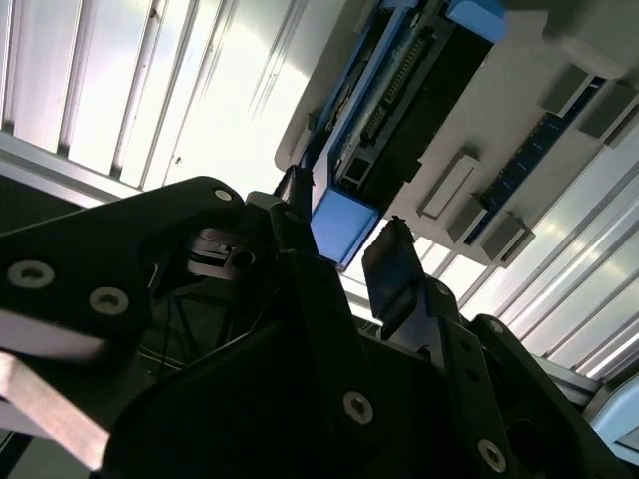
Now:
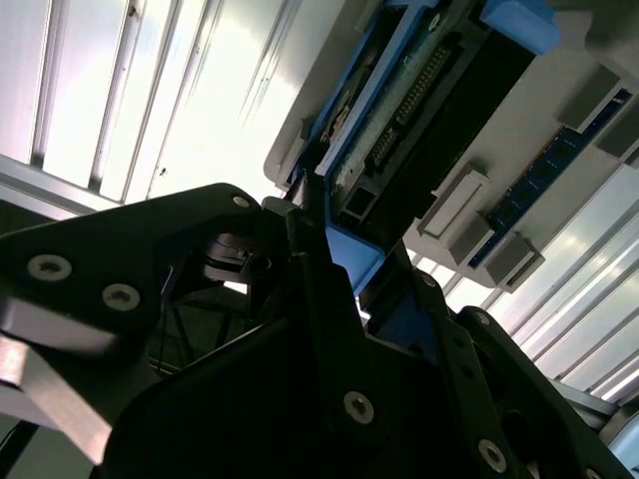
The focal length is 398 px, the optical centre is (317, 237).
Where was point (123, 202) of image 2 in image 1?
[140, 188]
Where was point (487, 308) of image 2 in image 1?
[482, 286]
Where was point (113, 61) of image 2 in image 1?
[135, 59]
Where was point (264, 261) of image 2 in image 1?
moved
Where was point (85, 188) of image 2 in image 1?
[106, 175]
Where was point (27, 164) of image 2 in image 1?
[54, 152]
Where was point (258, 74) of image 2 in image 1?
[266, 70]
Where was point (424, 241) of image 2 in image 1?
[423, 222]
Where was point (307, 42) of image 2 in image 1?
[311, 38]
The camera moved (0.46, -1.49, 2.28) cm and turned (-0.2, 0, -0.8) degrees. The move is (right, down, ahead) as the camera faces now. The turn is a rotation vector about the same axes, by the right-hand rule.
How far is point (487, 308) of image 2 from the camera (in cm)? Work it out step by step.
Same point in image 1: (482, 286)
Lens distortion: small
With the camera's turn undone = (482, 286) rotated by (0.2, 0, 0.8) degrees = (481, 287)
Disparity in y = 287 - 308 = -21 px
Pixels from centre = 287 - 237 = 50 px
Depth = (focal length * move down - pixels from centre * move ahead) / disparity = (398 * (-1.49) - 50 * 2.28) / (-21) = (-593.02 - 114) / (-21) = -707.02 / (-21) = 33.7 cm
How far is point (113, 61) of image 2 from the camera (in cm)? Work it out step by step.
Same point in image 1: (135, 59)
Lens distortion: small
With the camera's turn undone = (135, 59) rotated by (0.2, 0, 0.8) degrees = (137, 55)
Disparity in x = 137 - 113 = 24 px
Pixels from centre = 137 - 317 = -180 px
Depth = (focal length * move right - pixels from centre * move ahead) / disparity = (398 * 0.46 - (-180) * 2.28) / 24 = (183.08 - (-410.4)) / 24 = 593.48 / 24 = 24.7 cm
